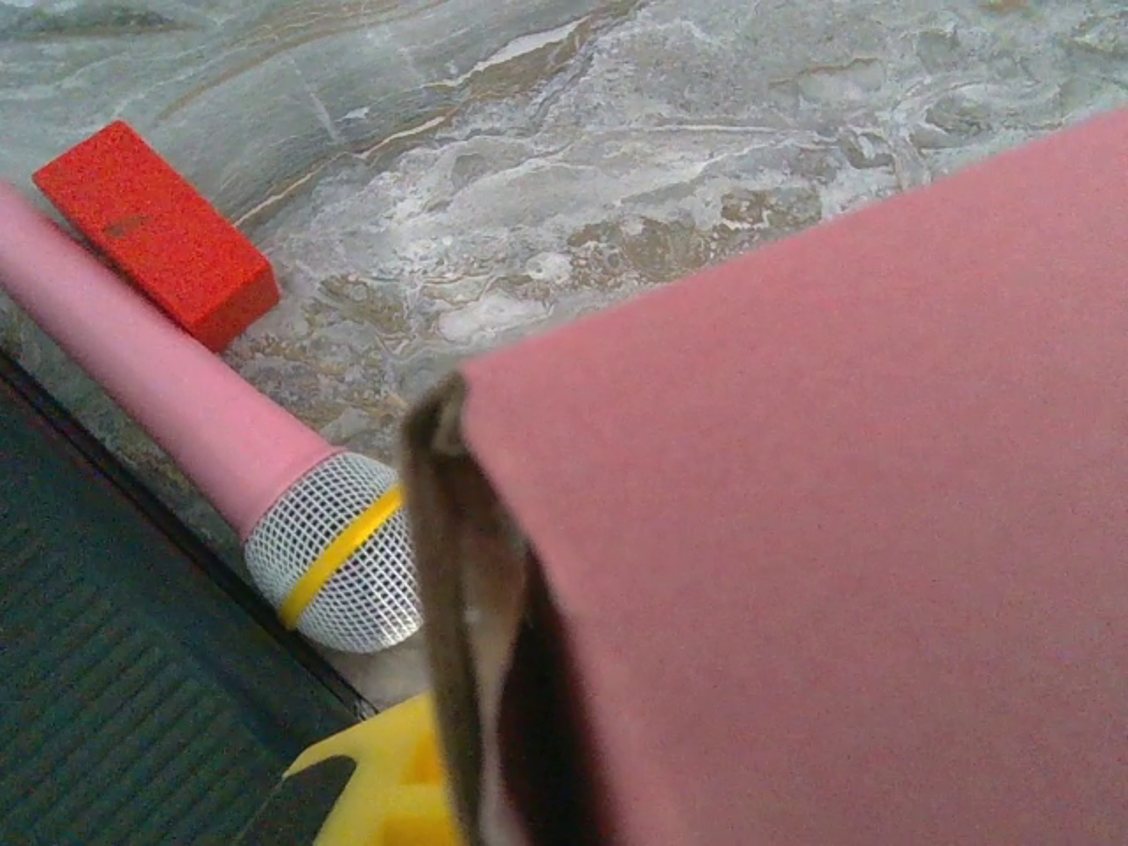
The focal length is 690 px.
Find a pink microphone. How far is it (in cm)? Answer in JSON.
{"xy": [314, 510], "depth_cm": 17.5}
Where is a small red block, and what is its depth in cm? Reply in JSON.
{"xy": [111, 185], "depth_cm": 19.3}
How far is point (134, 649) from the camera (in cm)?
14.3
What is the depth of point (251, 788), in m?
0.144
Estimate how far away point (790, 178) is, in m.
0.299
